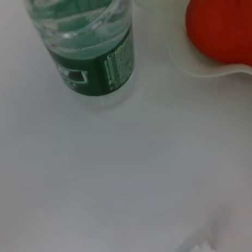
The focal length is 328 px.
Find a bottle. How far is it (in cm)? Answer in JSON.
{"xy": [94, 54], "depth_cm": 19.8}
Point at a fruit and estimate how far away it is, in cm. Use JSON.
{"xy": [238, 33], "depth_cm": 22.4}
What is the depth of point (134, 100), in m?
0.270
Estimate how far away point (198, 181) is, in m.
0.245
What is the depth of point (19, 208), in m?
0.250
